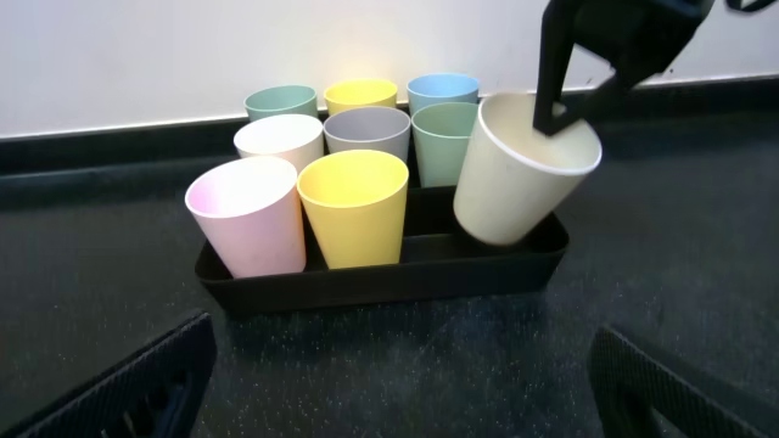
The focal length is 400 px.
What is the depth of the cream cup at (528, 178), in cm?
23.9
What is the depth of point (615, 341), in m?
0.088
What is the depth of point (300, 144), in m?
0.336
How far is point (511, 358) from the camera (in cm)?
24.6
